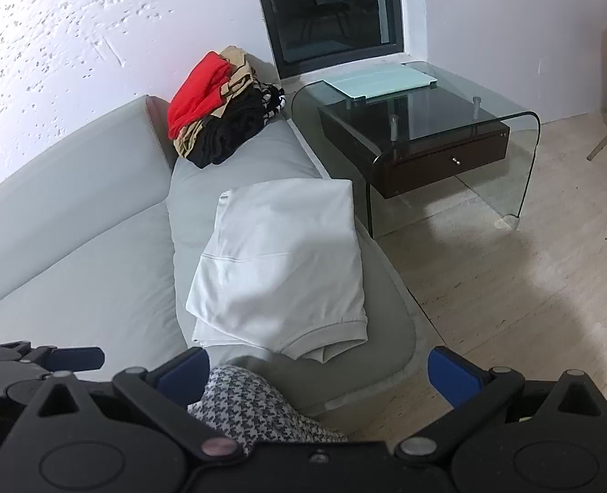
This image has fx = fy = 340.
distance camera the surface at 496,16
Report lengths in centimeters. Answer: 88.0
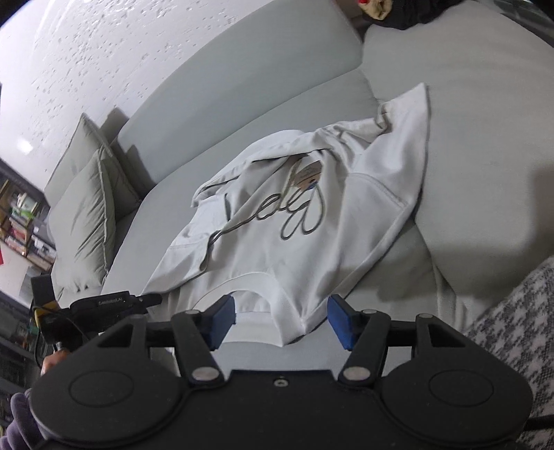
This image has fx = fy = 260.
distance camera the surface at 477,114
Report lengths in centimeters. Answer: 17.1
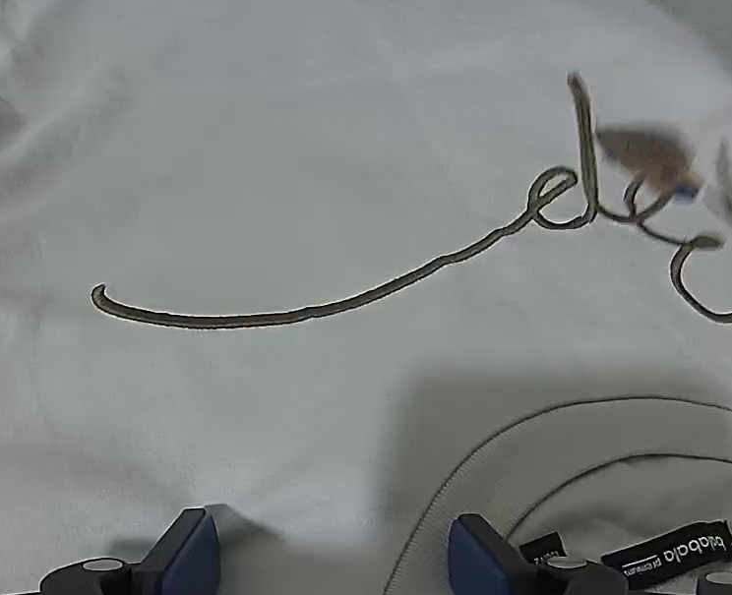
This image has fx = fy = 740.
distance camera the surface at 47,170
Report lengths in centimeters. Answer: 25.1
